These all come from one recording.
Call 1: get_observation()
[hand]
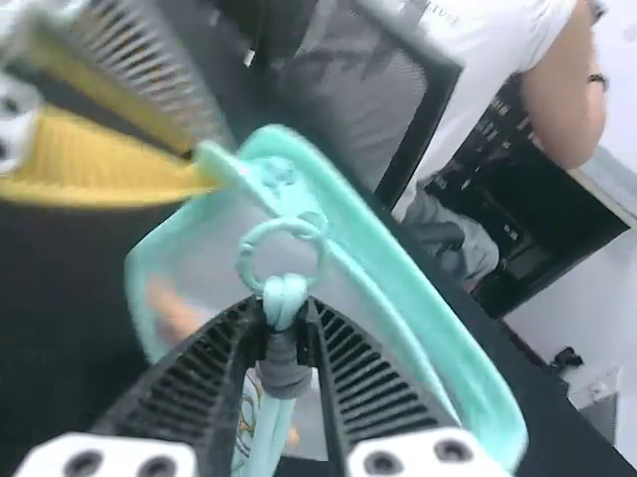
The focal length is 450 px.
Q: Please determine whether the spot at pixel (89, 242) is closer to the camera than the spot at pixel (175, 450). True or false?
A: false
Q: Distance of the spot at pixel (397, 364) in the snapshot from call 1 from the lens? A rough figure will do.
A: approx. 10 centimeters
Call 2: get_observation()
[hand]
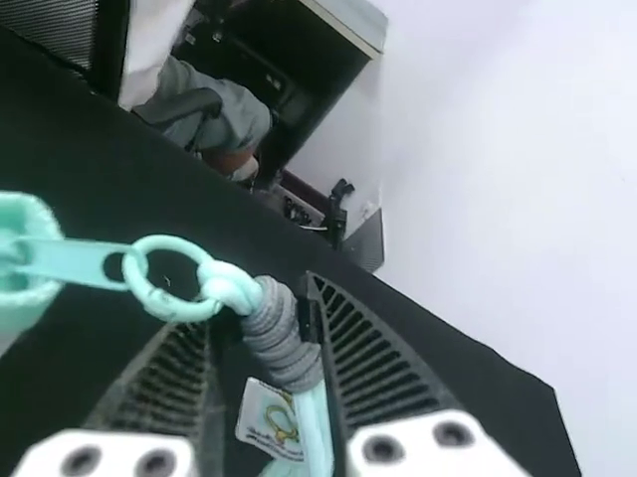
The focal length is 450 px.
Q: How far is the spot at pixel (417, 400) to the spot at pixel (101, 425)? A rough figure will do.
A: approx. 6 centimeters
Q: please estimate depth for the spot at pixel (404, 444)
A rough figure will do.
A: approx. 8 centimeters
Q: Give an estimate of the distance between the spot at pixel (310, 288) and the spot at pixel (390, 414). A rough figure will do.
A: approx. 4 centimeters
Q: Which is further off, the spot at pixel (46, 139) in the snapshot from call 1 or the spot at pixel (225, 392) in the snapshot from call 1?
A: the spot at pixel (46, 139) in the snapshot from call 1
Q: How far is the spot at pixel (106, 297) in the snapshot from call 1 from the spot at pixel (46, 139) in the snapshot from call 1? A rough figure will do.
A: approx. 21 centimeters
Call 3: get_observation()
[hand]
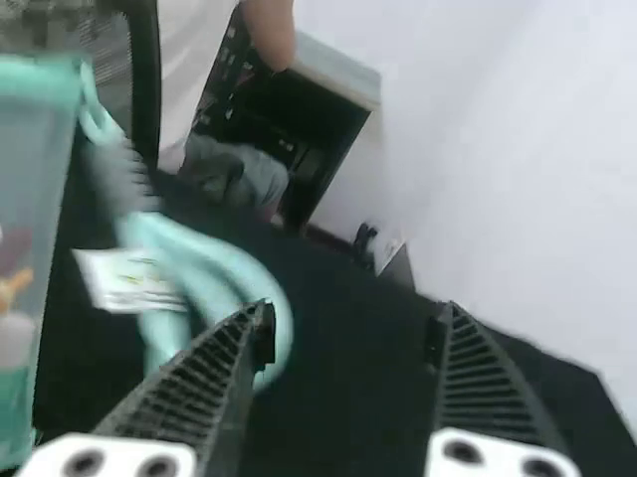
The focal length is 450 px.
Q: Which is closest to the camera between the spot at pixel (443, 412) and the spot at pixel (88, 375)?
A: the spot at pixel (443, 412)
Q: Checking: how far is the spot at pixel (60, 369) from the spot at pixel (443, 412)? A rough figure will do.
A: approx. 27 centimeters
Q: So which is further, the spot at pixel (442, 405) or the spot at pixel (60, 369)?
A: the spot at pixel (60, 369)
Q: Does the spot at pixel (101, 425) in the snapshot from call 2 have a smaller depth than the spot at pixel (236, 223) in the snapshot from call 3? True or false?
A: true
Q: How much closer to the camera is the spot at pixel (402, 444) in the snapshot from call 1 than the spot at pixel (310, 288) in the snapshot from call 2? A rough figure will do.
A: 4 centimeters
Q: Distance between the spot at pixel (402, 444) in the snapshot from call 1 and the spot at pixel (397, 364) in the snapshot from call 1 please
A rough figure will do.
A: approx. 2 centimeters
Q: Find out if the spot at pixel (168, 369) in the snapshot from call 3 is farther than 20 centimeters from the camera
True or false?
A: false
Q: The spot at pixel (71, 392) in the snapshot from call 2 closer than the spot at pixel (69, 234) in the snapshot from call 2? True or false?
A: true
